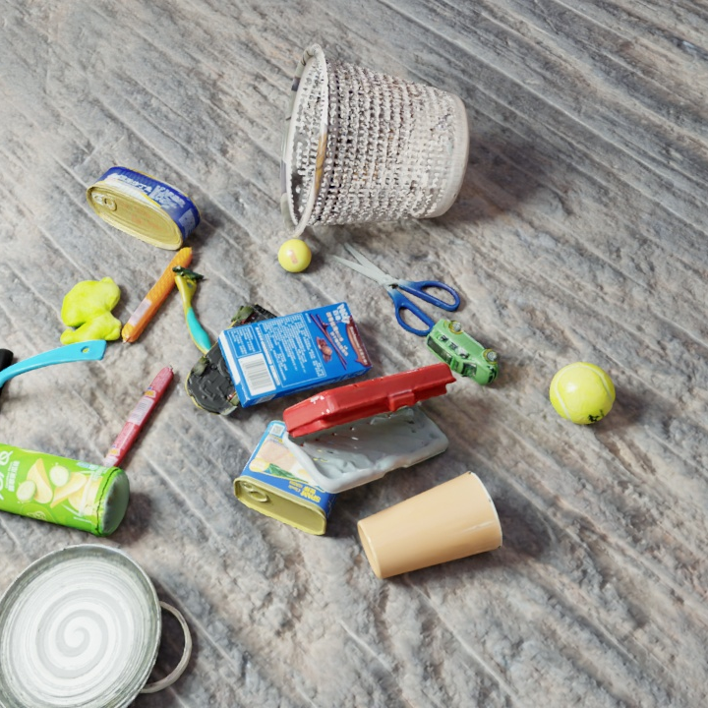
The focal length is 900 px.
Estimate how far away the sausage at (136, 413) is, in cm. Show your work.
Opposite edges: (169, 366), (108, 466)
True span ≈ 12.9 cm
Apparent span = sqrt((169 - 108)^2 + (466 - 366)^2) = 117 px
Distance = focal length * true span / apparent span = 900 * 12.9 / 117 = 99.2 cm
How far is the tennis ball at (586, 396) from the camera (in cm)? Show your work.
Opposite edges: (548, 393), (615, 393)
True span ≈ 7.1 cm
Apparent span = 615 - 548 = 67 px
Distance = focal length * true span / apparent span = 900 * 7.1 / 67 = 95.4 cm
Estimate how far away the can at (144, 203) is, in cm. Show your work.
Opposite edges: (93, 183), (193, 231)
True span ≈ 14.1 cm
Apparent span = sqrt((193 - 93)^2 + (231 - 183)^2) = 111 px
Distance = focal length * true span / apparent span = 900 * 14.1 / 111 = 114.3 cm
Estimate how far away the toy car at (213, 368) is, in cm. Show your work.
Opposite edges: (251, 304), (206, 411)
True span ≈ 13.0 cm
Apparent span = sqrt((251 - 206)^2 + (411 - 304)^2) = 116 px
Distance = focal length * true span / apparent span = 900 * 13.0 / 116 = 100.9 cm
